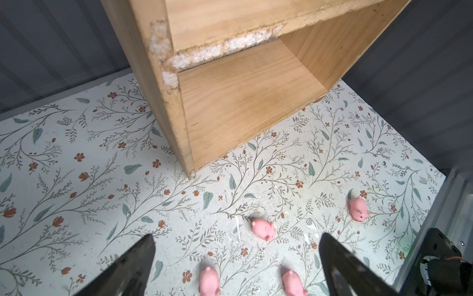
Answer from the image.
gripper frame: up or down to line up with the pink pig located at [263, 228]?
down

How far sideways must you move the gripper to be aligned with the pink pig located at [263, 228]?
right: 52 mm

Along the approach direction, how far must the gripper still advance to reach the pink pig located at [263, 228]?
about 150 mm

